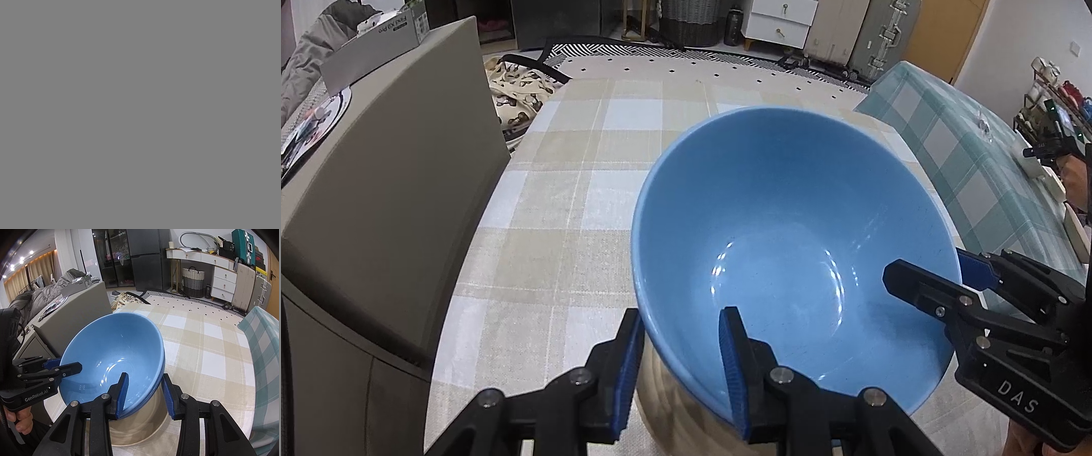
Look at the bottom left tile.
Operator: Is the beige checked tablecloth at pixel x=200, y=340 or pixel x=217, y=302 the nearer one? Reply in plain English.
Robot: When the beige checked tablecloth at pixel x=200, y=340 and pixel x=217, y=302 are compared by distance to the camera, the closer is the beige checked tablecloth at pixel x=200, y=340.
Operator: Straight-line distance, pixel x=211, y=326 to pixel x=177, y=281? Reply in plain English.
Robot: The segment joining pixel x=211, y=326 and pixel x=177, y=281 has a length of 1484 millimetres.
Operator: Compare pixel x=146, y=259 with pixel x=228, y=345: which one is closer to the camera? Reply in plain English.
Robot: The nearer to the camera, of pixel x=146, y=259 and pixel x=228, y=345, is pixel x=228, y=345.
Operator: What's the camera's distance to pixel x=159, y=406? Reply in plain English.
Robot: The camera sees pixel x=159, y=406 at a depth of 172 millimetres.
